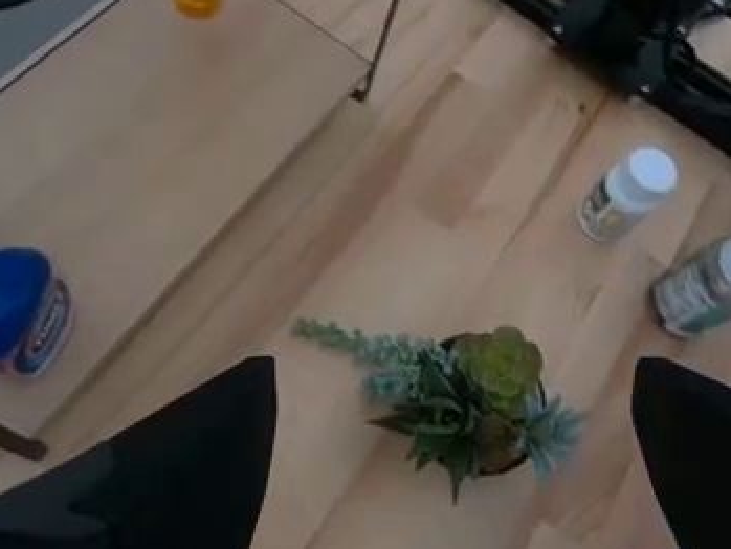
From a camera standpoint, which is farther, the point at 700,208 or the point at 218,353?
the point at 700,208

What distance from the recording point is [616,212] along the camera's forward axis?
22.81 inches

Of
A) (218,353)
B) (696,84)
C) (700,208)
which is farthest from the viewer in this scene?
(696,84)

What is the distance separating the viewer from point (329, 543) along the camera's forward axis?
1.601 feet

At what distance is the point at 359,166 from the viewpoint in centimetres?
60.9

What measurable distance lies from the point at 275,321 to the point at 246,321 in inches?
0.89

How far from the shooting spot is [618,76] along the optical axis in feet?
2.270

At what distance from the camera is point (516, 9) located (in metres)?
0.720

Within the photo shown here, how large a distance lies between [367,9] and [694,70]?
1.166ft

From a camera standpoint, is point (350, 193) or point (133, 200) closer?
point (133, 200)

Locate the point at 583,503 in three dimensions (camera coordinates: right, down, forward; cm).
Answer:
(17.4, 18.3, 53.1)

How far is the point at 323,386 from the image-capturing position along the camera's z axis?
529 mm

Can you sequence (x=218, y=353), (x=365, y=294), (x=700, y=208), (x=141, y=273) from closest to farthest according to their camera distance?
(x=141, y=273), (x=218, y=353), (x=365, y=294), (x=700, y=208)

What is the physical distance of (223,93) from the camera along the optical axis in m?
0.558

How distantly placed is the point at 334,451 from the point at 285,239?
0.580 feet

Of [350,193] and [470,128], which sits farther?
[470,128]

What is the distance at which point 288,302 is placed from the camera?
54.9cm

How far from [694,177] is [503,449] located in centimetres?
40.5

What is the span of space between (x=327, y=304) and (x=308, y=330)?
0.093 feet

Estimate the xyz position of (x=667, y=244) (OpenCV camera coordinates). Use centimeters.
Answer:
(29.2, -2.9, 64.0)

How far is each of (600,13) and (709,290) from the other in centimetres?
31.5

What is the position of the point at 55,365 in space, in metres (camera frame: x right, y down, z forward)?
(-0.204, 0.060, 0.457)

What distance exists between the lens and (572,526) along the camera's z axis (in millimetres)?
522
